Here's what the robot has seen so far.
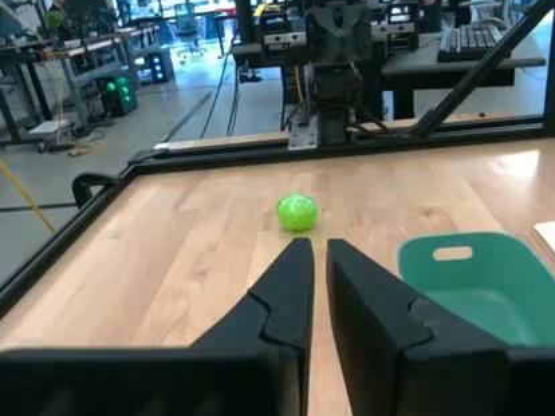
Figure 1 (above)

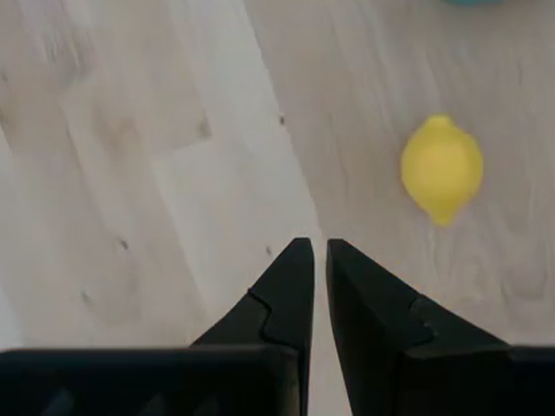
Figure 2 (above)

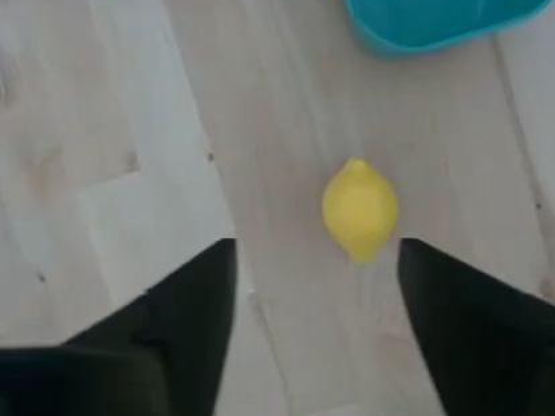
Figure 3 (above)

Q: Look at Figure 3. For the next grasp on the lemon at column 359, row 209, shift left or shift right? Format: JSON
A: {"estimate": "right"}
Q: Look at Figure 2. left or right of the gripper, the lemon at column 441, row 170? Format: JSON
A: {"estimate": "right"}
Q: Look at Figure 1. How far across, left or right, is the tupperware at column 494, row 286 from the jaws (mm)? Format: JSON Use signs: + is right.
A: {"right_mm": 174}
